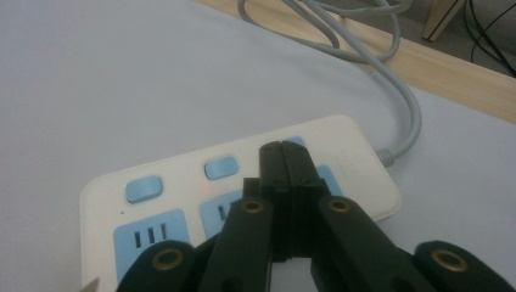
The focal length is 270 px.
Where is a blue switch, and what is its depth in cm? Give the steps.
Location: (144, 189)
Edge pixels: (125, 194), (161, 183)
Apparent span = √((161 − 125)² + (194 − 183)²) = 38 px
Real span ≈ 1.9 cm
Distance = focal length × real span / apparent span = 270 × 1.9 / 38 = 13.5 cm
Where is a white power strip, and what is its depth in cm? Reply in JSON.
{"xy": [160, 201], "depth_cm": 13.7}
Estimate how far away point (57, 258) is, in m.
0.147
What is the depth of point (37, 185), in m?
0.167
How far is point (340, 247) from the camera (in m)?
0.058
